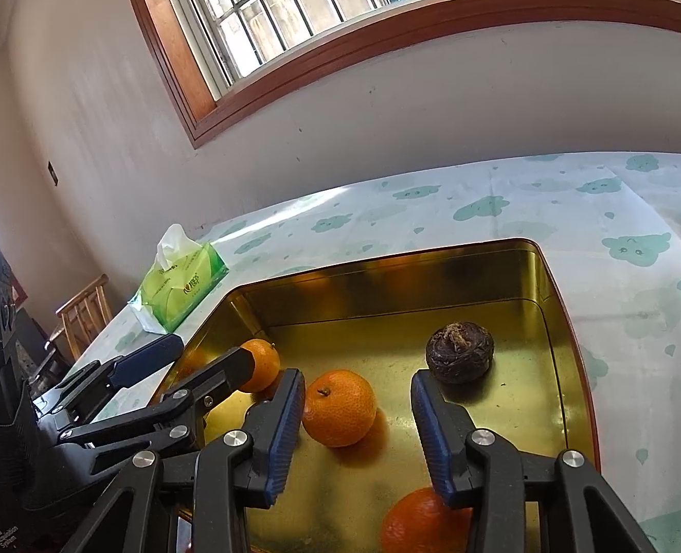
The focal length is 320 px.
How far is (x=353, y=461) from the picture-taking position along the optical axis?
0.144 m

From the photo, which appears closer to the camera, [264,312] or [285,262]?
[264,312]

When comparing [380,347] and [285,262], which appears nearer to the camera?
[380,347]

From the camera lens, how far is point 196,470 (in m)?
0.062

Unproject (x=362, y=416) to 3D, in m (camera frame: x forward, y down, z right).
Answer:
(0.143, 0.068, 0.010)

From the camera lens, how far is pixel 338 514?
0.121 metres

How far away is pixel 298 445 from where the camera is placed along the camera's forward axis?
6.48 inches

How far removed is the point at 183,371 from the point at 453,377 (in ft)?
0.588

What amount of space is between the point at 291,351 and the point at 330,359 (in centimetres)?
3.8

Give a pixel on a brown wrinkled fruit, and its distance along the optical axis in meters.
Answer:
(459, 354), 0.148 meters

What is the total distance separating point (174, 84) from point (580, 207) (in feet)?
3.171

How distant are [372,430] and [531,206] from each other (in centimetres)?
26.9

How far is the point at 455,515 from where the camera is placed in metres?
0.071

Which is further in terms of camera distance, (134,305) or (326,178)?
(326,178)

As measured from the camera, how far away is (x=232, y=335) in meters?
0.250

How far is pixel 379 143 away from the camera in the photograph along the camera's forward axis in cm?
59.6

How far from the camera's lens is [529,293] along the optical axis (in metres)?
0.175

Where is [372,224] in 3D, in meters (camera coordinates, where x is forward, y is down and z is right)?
(0.380, -0.064, 0.039)
